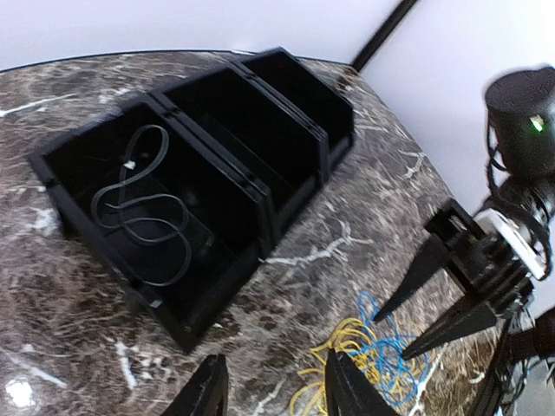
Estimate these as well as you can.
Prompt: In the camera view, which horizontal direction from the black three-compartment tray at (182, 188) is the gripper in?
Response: right

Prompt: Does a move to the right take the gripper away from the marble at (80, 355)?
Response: Yep.

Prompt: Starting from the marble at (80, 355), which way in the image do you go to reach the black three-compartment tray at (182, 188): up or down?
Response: up

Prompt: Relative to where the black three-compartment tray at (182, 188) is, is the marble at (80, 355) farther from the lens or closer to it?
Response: closer

